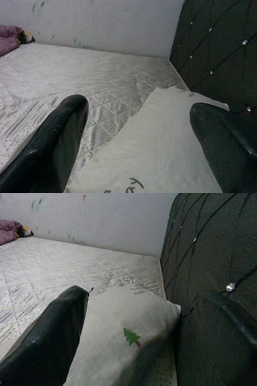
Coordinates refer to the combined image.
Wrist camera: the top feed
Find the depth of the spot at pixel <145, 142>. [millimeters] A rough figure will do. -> roughly 409 mm
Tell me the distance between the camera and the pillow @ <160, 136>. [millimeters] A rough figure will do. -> roughly 420 mm
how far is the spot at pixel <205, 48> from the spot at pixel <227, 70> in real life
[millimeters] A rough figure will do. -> roughly 235 mm
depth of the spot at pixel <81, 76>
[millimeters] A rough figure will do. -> roughly 979 mm
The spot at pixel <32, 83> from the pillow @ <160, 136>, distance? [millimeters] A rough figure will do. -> roughly 744 mm
